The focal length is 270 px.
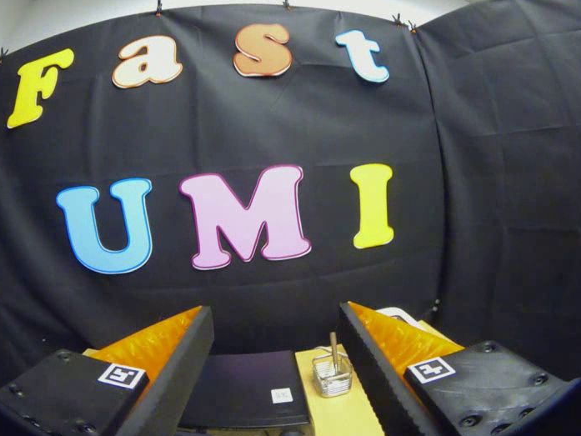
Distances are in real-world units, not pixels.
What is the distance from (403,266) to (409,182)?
0.374 metres

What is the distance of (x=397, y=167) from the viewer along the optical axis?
96.1 cm

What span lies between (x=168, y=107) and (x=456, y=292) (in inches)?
54.41

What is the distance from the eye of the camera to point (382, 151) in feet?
3.098

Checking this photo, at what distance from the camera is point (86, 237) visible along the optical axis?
28.48 inches

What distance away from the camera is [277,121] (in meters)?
0.853

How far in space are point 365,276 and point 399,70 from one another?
991 millimetres

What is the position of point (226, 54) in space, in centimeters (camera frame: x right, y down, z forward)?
(-22.6, -66.9, 79.5)

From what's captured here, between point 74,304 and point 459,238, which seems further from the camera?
point 459,238

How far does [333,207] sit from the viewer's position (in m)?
0.913

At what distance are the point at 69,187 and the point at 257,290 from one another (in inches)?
30.31

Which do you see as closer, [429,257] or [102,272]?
[102,272]

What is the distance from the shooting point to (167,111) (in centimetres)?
77.0

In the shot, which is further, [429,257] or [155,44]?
[429,257]

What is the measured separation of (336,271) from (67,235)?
965 millimetres

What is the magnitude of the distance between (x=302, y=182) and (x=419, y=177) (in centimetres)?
48.8

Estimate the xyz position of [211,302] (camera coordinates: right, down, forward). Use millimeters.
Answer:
(-259, 327, 848)

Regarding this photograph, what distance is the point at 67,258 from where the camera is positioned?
717 millimetres

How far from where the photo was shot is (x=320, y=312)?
0.933m

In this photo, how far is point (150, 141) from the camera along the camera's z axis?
0.767 m

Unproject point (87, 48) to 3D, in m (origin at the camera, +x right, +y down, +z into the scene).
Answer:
(-0.819, -0.768, 0.654)
